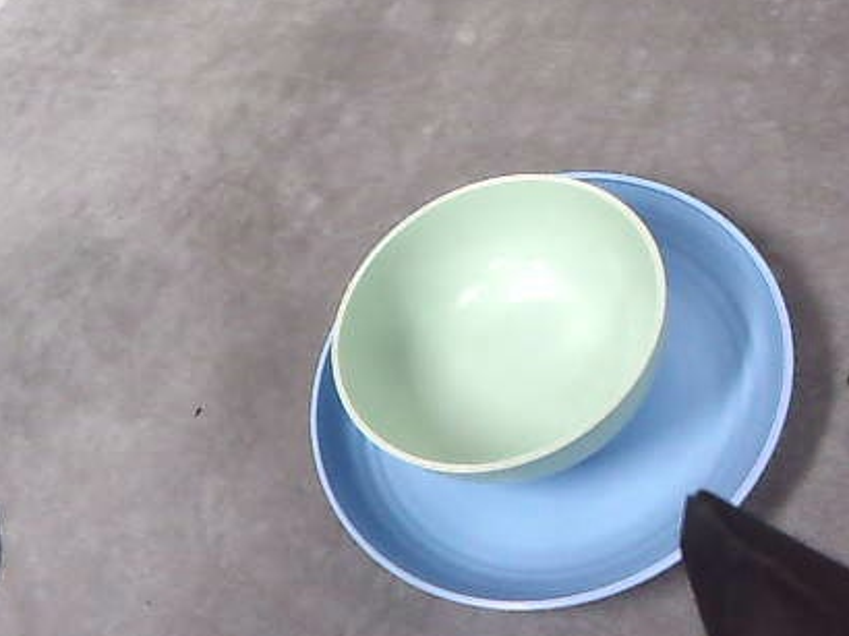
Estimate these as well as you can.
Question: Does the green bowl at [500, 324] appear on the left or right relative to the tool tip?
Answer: Right.

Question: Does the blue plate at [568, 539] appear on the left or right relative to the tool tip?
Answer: Right.

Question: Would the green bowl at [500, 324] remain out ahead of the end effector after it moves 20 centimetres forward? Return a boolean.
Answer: True

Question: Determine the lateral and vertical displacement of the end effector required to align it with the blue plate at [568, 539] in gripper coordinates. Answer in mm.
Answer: 87 millimetres to the right; 143 millimetres down.

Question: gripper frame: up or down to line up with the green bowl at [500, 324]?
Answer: Down.

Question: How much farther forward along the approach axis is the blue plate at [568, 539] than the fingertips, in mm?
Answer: 196 millimetres.

